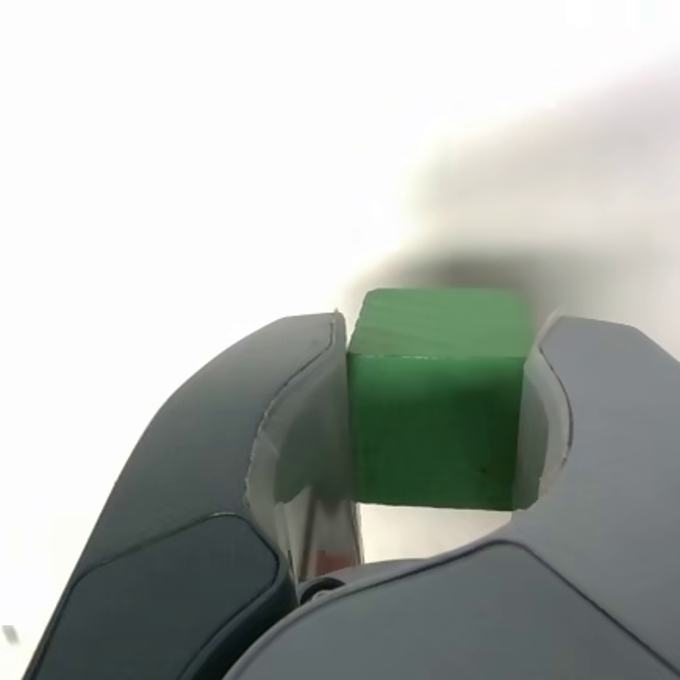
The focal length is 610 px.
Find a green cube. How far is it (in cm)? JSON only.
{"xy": [435, 355], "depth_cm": 11.5}
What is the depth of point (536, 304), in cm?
23.2
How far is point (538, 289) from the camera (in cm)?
23.0
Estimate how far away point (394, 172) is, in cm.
21.6
